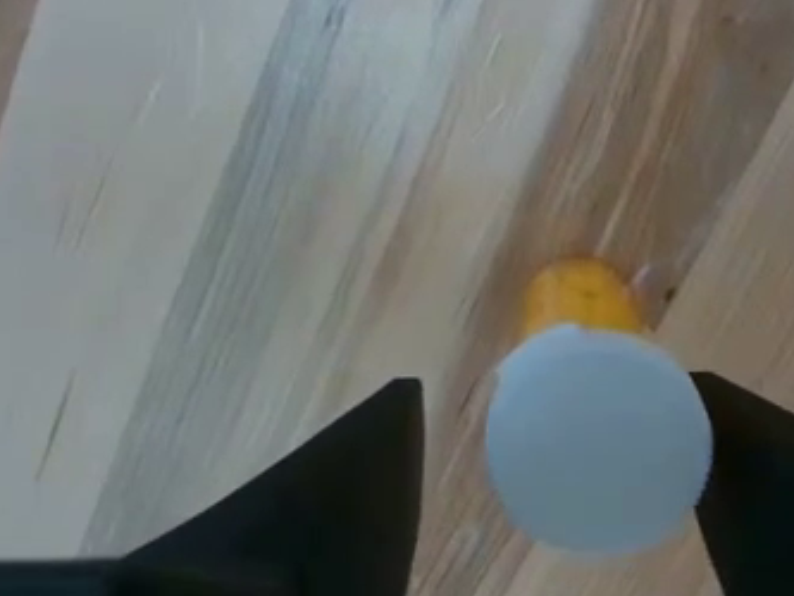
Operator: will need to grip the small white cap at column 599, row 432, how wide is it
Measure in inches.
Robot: 1.0
